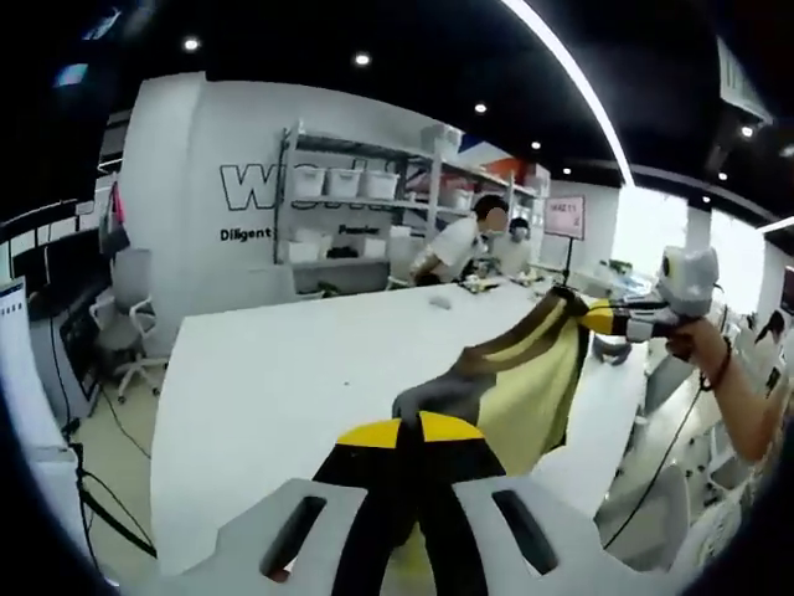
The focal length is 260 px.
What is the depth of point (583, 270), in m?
3.100
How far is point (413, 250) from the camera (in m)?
2.636
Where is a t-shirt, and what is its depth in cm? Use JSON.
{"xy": [459, 242], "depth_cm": 177.7}
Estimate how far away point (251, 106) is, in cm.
177.4
